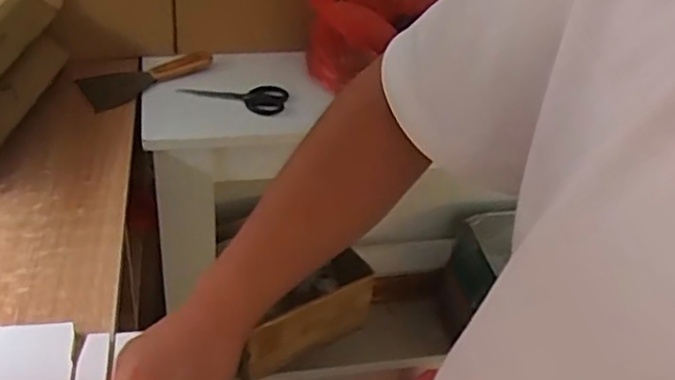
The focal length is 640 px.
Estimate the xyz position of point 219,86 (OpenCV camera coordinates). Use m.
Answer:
(-0.172, -0.151, 0.921)

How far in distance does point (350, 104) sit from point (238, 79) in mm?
537

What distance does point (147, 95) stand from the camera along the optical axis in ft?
2.91

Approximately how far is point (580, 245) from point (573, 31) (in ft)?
0.31

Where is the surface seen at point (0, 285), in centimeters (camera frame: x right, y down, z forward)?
(-31.7, 9.1, 57.8)

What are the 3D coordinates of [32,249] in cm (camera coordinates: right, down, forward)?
(-30.7, 6.0, 62.0)

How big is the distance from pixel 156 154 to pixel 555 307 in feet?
2.17

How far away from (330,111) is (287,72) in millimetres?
543

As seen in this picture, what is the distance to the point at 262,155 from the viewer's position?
85.7cm

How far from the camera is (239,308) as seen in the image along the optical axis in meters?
0.43

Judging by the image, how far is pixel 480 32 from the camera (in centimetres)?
32.8

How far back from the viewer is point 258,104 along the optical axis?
0.90 m

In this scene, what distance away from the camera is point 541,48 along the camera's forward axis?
12.03 inches

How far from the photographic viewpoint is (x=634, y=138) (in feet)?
0.70

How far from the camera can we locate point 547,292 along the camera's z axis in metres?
0.25

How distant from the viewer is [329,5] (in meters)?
0.91

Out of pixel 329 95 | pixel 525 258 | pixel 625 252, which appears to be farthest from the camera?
pixel 329 95

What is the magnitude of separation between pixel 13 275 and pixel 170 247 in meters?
0.33

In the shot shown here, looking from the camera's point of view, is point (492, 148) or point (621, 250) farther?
point (492, 148)

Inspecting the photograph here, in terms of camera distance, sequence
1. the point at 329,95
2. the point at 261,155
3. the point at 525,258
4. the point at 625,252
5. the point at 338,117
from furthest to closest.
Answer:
the point at 329,95, the point at 261,155, the point at 338,117, the point at 525,258, the point at 625,252

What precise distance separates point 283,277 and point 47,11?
0.64 m

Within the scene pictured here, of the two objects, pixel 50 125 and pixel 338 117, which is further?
pixel 50 125

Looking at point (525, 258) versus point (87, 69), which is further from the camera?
point (87, 69)
